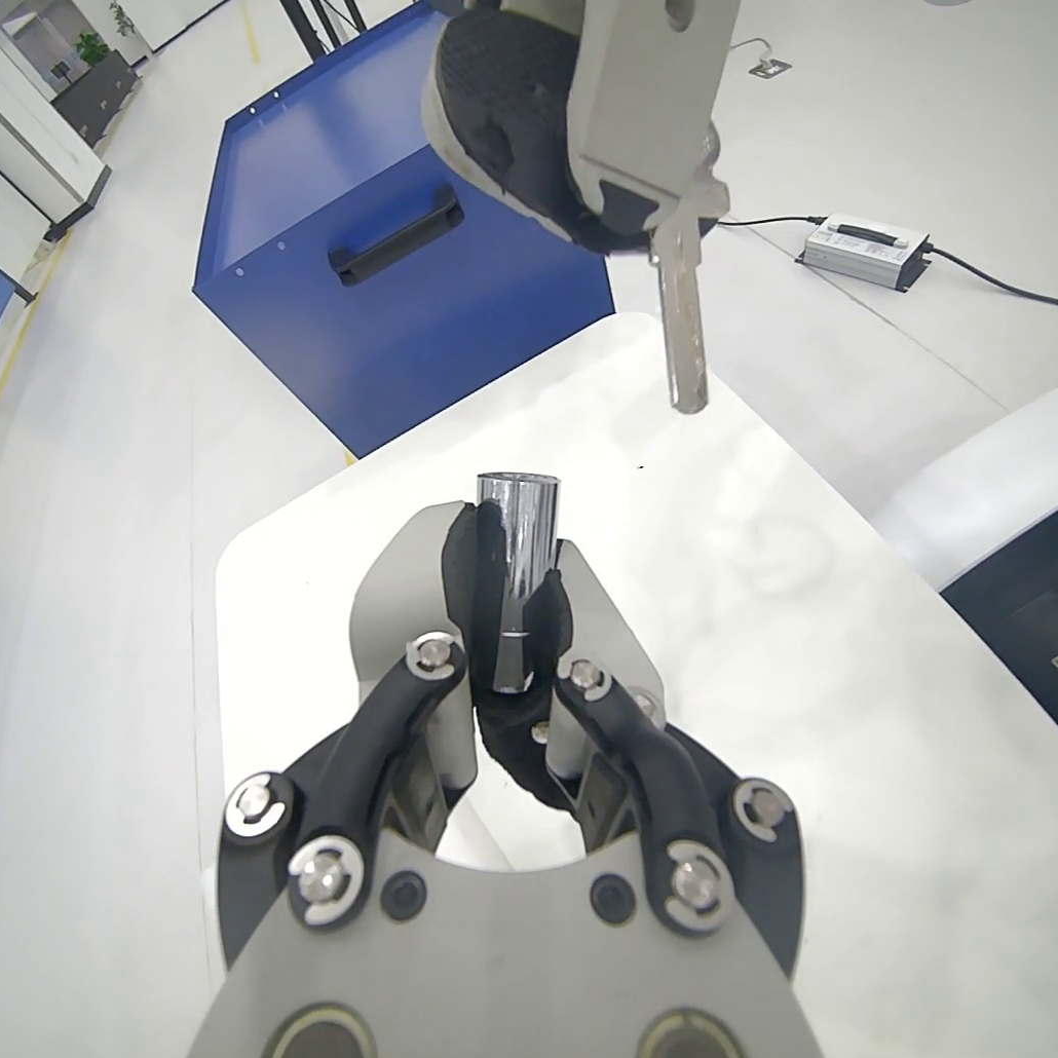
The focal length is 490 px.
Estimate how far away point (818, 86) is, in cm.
162.4
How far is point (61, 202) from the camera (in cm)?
422.5
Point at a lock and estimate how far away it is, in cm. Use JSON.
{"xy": [522, 576], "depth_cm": 10.9}
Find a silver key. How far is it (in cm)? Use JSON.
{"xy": [684, 318], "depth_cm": 9.1}
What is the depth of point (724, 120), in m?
1.716
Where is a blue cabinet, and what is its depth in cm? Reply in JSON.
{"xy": [376, 257], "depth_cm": 47.6}
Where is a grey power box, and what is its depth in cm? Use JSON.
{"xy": [868, 250], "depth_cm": 115.5}
